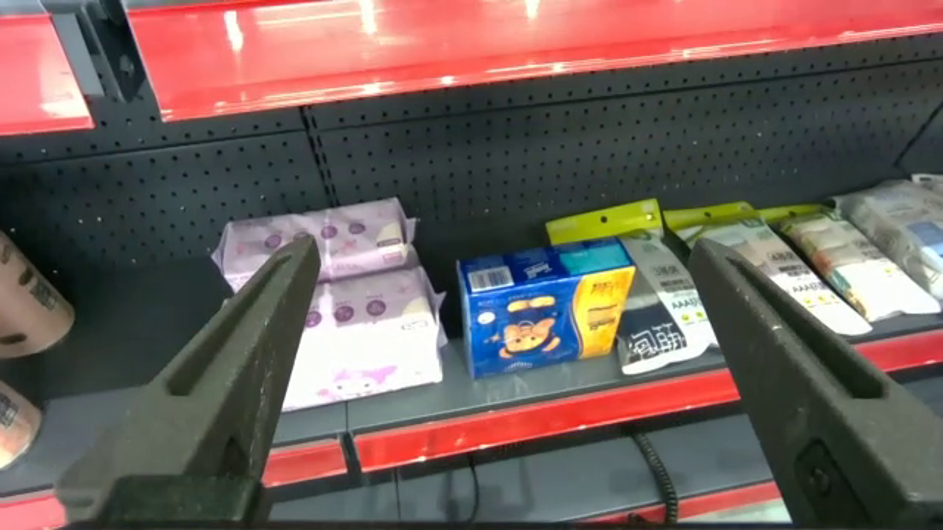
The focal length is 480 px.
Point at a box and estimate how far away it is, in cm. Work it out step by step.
Position in the image: (545, 295)
Opposite edges: (465, 319), (627, 292)
Span in pixels = sqrt((627 - 465)^2 + (319 - 292)^2) = 164 px
Real span: about 16.1 cm
Depth = focal length * real span / span in pixels = 480 * 16.1 / 164 = 47.1 cm
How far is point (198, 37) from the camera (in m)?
0.188
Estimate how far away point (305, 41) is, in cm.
19.1
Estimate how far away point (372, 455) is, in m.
0.511
